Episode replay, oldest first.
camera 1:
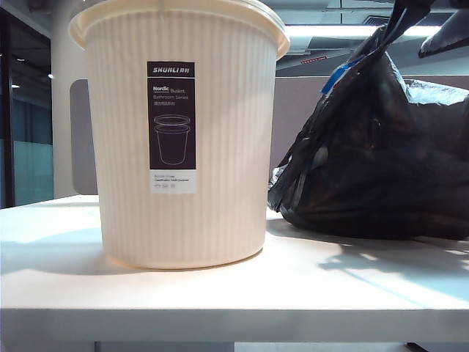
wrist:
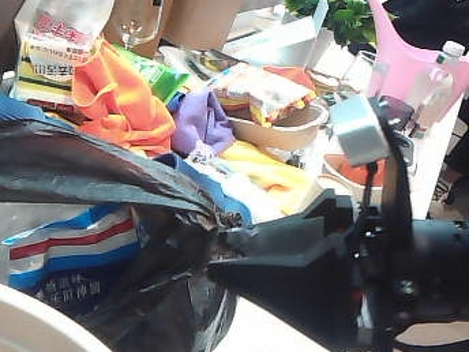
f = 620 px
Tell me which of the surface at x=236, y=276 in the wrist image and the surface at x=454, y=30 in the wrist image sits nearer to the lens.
surface at x=236, y=276 in the wrist image
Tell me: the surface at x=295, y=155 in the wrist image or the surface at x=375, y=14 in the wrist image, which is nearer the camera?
surface at x=295, y=155 in the wrist image
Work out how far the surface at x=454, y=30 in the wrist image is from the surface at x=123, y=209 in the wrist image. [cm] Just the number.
179.8
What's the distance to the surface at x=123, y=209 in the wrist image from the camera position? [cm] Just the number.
38.8
